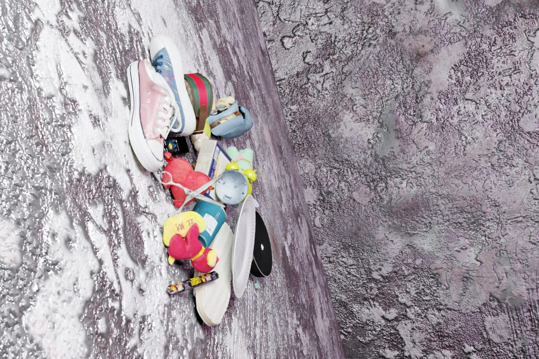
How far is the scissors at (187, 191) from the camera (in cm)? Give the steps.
Edge pixels: (159, 179), (218, 179)
Actual size parallel to the image plane ≈ 11.9 cm
Size in pixels = 218 - 159 = 59 px
Focal length ≈ 460 px
Depth = focal length · actual size / size in pixels = 460 · 11.9 / 59 = 92.8 cm
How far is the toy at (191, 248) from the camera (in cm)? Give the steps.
Edge pixels: (196, 212), (196, 270)
Actual size parallel to the image plane ≈ 11.4 cm
Size in pixels = 270 - 212 = 58 px
Depth = focal length · actual size / size in pixels = 460 · 11.4 / 58 = 90.4 cm
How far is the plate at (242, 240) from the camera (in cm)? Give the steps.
Edge pixels: (247, 195), (238, 298)
Actual size parallel to the image plane ≈ 24.2 cm
Size in pixels = √((247 - 238)² + (298 - 195)²) = 103 px
Depth = focal length · actual size / size in pixels = 460 · 24.2 / 103 = 108.1 cm
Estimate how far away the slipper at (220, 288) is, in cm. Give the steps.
Edge pixels: (232, 232), (201, 319)
Actual size parallel to the image plane ≈ 20.7 cm
Size in pixels = √((232 - 201)² + (319 - 232)²) = 92 px
Depth = focal length · actual size / size in pixels = 460 · 20.7 / 92 = 103.5 cm
